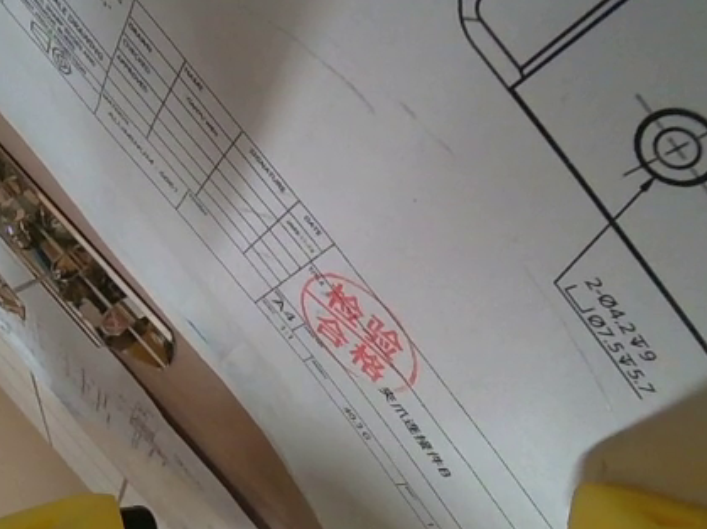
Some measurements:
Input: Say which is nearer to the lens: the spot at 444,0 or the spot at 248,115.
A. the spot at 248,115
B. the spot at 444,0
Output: B.
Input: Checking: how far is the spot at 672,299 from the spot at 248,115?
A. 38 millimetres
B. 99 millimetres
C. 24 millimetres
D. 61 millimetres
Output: D.
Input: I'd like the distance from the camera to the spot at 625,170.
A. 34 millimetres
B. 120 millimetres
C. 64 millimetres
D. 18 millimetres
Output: C.
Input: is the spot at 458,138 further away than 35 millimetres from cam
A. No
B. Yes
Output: B.
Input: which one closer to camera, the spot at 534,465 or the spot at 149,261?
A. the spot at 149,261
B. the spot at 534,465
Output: B.
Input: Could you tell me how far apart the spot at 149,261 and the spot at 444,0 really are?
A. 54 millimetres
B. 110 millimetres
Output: B.
